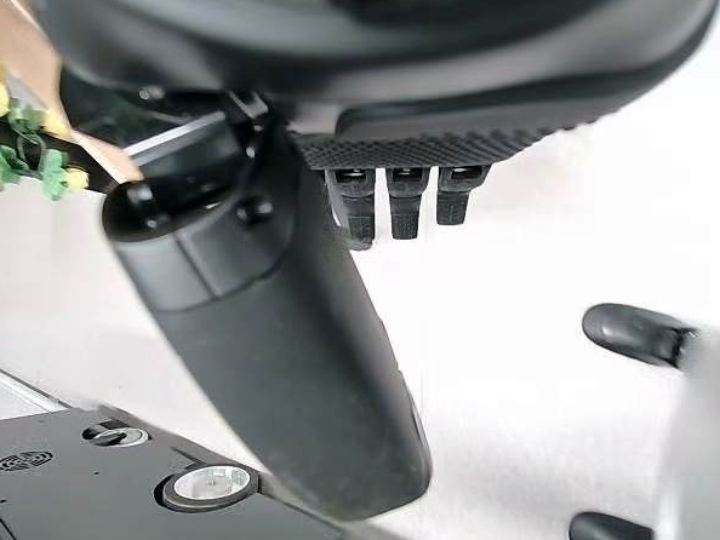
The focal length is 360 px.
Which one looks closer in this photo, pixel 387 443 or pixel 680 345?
pixel 387 443

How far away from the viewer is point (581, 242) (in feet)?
1.665

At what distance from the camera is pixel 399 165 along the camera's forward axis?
0.317 feet

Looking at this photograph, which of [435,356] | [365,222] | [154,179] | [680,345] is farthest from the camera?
[435,356]

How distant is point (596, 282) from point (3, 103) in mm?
683

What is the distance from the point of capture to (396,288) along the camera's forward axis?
64.8 centimetres

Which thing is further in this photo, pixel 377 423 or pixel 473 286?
pixel 473 286

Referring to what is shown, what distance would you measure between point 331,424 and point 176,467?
959 mm

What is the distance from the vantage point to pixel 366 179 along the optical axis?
5.09 inches

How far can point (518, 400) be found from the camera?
21.00 inches

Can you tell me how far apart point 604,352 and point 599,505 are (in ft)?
0.659

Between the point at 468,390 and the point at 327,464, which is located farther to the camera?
the point at 468,390

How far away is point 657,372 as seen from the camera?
45.6 centimetres

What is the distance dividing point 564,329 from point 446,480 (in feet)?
0.984

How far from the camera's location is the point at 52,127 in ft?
1.119

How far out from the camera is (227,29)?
0.148 ft

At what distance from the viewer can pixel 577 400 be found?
1.631 feet

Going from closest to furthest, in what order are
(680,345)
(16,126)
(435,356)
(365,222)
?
(365,222) → (16,126) → (680,345) → (435,356)

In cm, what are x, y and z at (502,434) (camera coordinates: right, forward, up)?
(21.3, 54.0, -24.5)

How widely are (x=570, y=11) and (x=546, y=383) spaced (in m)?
0.562

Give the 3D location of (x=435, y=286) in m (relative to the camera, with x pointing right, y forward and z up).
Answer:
(0.127, 0.609, -0.027)

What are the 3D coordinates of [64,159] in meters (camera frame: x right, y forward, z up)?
(-0.280, 0.345, 0.105)

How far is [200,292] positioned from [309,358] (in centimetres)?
2.1
